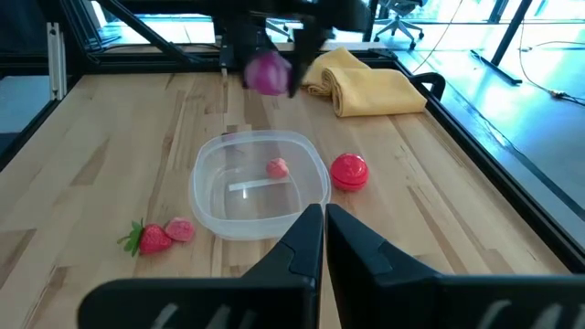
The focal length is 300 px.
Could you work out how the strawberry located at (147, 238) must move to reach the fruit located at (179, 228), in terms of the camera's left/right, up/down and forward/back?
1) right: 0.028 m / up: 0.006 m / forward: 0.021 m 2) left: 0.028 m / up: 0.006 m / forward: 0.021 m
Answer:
1
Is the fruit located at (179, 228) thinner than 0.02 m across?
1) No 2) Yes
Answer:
1
